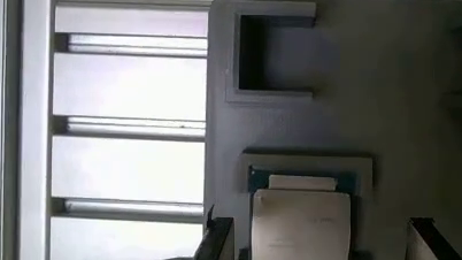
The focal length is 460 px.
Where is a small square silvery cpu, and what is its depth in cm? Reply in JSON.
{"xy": [301, 228], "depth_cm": 19.4}
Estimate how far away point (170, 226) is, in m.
0.217
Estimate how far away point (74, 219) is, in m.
0.218
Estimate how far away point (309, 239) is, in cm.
19.5
